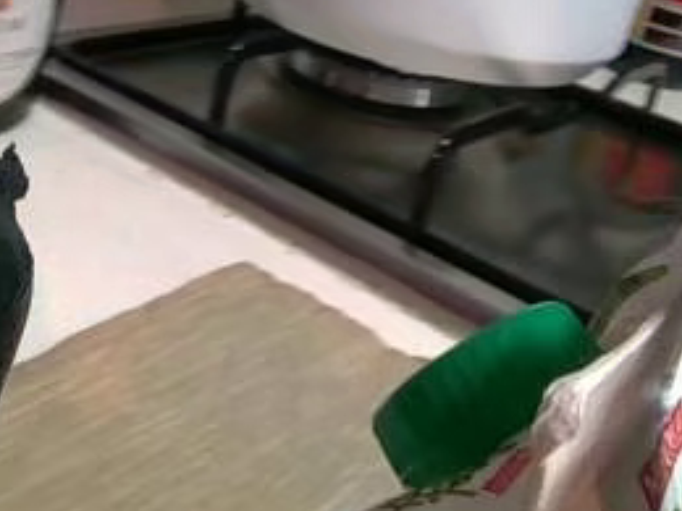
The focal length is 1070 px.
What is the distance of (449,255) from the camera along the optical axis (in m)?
0.358

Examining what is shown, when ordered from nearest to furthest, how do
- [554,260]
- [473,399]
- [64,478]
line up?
[473,399], [64,478], [554,260]

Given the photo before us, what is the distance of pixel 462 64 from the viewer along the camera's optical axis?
1.289 feet

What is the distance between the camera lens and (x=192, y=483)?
24.7cm

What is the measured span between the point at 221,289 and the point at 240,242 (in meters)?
0.034

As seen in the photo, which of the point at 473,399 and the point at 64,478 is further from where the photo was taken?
the point at 64,478

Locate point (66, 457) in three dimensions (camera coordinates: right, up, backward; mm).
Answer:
(-62, -45, -245)

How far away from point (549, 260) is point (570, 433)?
26.8 centimetres

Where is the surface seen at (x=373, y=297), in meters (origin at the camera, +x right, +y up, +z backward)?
(0.010, -0.013, -0.346)

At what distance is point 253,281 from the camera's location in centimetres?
33.9

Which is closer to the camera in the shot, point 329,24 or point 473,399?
point 473,399

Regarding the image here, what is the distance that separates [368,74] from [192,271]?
136mm

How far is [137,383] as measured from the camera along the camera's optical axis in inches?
10.86

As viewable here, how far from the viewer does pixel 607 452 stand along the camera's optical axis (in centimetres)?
10.5

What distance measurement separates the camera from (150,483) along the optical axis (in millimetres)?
244

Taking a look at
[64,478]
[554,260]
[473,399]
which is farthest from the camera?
[554,260]

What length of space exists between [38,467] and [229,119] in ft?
0.681

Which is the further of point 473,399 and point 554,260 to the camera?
point 554,260

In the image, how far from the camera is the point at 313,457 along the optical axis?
264 mm

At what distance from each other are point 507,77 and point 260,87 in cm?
10.9

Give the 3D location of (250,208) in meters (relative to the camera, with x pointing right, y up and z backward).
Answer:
(-0.032, 0.017, -0.381)

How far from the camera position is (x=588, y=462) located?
102 mm

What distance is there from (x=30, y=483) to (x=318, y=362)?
9.4 cm
